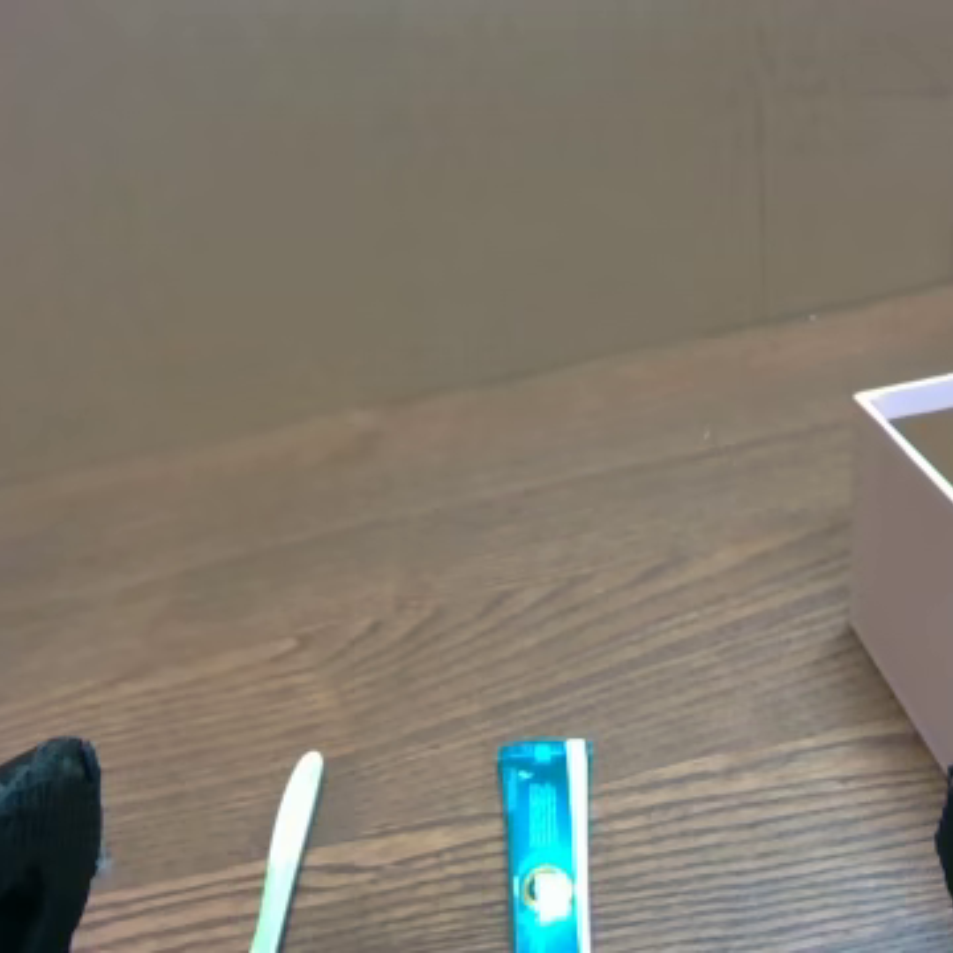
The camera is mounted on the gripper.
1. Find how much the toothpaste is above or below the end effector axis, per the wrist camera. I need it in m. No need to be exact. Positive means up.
-0.15
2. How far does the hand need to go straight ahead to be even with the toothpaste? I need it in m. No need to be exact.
0.12
